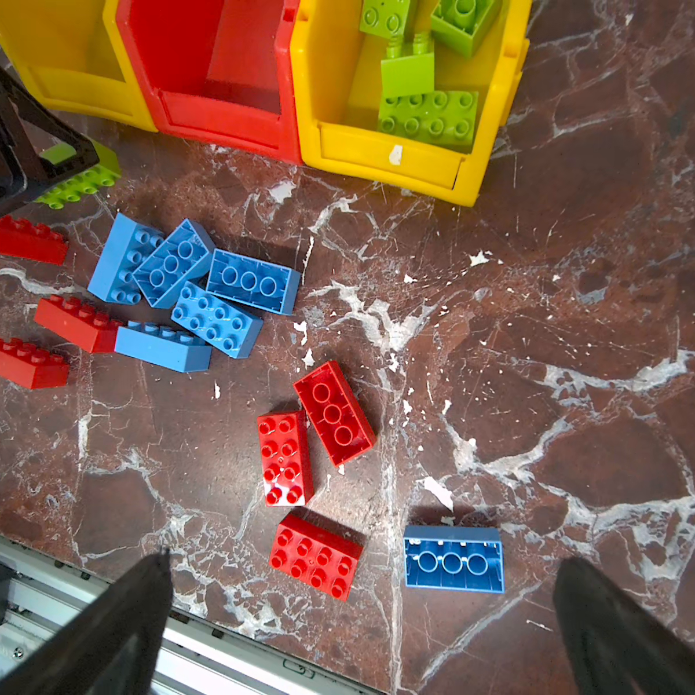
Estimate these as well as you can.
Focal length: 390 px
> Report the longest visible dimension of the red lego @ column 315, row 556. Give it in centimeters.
6.1
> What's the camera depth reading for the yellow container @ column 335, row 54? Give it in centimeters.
24.9
